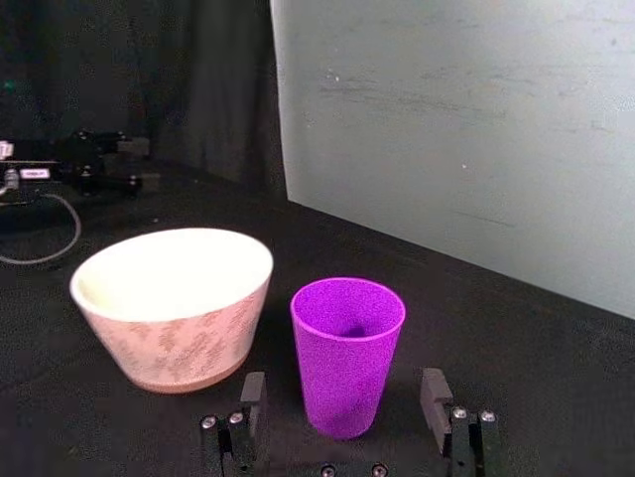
Find the dark curtain and give the pixel. Not visible? Then just say None.
(x=130, y=80)
What's the distance to the point at (x=338, y=98) from the camera position? No need to be exact.
~877 millimetres.
